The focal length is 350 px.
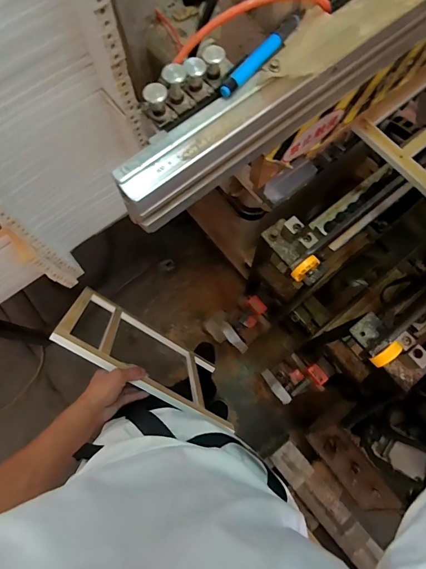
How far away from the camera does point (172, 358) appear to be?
151.7cm

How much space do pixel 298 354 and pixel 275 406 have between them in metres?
0.488

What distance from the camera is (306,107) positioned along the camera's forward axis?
370 mm

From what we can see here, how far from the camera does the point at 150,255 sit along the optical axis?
1557 mm

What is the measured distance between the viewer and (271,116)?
33.7 cm

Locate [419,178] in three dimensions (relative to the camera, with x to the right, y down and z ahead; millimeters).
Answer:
(329, -168, 553)

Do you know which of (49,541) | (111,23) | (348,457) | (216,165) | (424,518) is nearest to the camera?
(49,541)

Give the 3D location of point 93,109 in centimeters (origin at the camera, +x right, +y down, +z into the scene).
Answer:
(-20.5, -30.0, 59.5)

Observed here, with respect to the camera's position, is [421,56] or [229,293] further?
[229,293]

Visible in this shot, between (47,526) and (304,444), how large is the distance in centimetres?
128.0

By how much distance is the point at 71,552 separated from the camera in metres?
0.211

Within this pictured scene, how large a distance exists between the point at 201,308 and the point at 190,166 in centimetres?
128.6

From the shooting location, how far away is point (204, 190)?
1.208ft

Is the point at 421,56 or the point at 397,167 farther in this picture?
the point at 397,167

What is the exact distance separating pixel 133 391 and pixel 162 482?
36.4 centimetres

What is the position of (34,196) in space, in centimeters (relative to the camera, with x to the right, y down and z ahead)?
(-35.2, -17.3, 68.3)

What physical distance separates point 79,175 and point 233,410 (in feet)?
3.715

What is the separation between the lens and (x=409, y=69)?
0.486 m

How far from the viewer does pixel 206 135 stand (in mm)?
306

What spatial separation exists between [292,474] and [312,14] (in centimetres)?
134.8

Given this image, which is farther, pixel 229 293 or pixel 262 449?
pixel 229 293

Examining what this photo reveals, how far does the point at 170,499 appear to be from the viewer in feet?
0.940

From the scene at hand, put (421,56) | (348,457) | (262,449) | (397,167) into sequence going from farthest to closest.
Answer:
1. (262,449)
2. (348,457)
3. (397,167)
4. (421,56)
